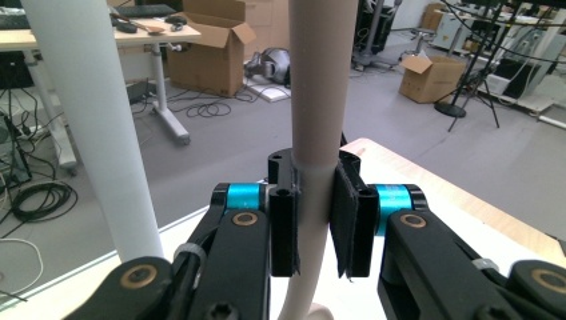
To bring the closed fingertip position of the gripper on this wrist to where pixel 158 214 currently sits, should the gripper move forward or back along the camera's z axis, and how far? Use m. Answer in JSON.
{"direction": "forward", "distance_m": 1.159}

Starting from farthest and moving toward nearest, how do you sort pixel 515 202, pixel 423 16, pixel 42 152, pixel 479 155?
pixel 423 16 → pixel 479 155 → pixel 515 202 → pixel 42 152

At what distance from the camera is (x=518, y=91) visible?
2.953 metres

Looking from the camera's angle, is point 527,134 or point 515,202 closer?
point 515,202

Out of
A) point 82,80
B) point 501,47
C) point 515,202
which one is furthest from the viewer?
point 501,47

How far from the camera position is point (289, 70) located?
2.465 metres

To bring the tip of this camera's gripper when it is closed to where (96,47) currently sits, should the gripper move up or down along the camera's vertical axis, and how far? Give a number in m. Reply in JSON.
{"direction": "up", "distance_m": 0.040}

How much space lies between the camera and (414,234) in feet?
0.215

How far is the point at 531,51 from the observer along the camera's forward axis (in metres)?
2.881

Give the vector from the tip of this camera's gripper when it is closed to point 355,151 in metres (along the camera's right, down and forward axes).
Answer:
(0.169, -0.030, 0.603)

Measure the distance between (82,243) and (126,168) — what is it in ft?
4.233

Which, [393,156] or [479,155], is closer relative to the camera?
[393,156]

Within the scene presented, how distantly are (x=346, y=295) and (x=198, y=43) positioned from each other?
2.034m

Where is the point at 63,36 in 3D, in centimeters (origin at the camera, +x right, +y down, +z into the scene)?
(-6.0, -3.4, 7.8)

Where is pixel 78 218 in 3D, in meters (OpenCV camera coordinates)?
(-0.866, 0.244, 1.214)

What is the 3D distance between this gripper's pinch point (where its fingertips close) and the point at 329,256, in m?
0.352

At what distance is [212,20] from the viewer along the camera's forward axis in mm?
2221

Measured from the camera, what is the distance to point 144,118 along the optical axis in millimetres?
1906

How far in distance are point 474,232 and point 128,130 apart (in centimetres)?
58.8

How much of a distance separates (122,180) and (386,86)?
315.4 centimetres

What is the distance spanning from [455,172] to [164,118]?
1.859 m

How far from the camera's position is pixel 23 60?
1931 mm

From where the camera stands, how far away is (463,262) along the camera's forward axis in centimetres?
5.7

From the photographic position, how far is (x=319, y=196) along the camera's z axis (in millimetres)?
96

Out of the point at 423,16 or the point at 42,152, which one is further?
the point at 423,16

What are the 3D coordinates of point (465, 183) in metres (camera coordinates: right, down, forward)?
(1.090, 0.138, 1.725)

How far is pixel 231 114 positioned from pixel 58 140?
102.6cm
